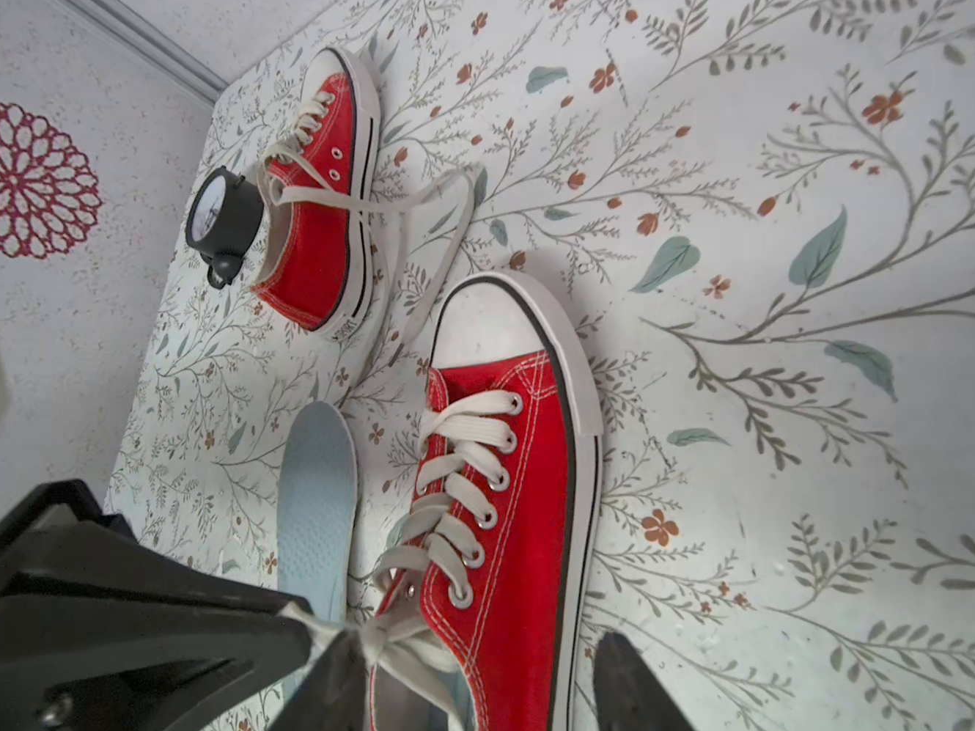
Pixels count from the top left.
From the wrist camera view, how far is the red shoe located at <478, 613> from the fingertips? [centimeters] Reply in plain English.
Right now, the red shoe located at <478, 613> is 9.0 centimeters from the gripper tips.

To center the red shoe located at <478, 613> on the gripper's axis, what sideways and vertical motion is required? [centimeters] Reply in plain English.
In the gripper frame, pointing the fingers straight at the red shoe located at <478, 613> calls for a shift of 0.2 centimeters to the left and 6.4 centimeters down.

